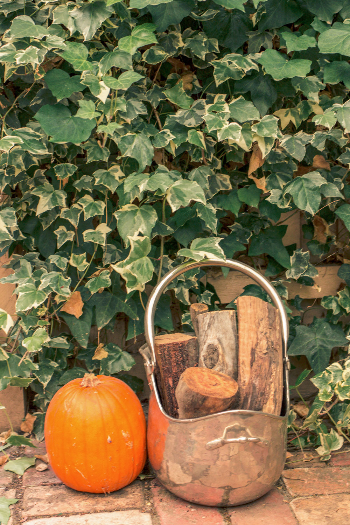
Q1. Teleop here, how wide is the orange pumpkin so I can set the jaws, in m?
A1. 0.18

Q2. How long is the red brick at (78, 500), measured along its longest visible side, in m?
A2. 0.22

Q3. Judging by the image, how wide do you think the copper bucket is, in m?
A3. 0.24

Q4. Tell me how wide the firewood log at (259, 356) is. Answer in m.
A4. 0.08

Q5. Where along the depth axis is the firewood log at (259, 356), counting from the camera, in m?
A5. 1.30

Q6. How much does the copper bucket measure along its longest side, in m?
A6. 0.42

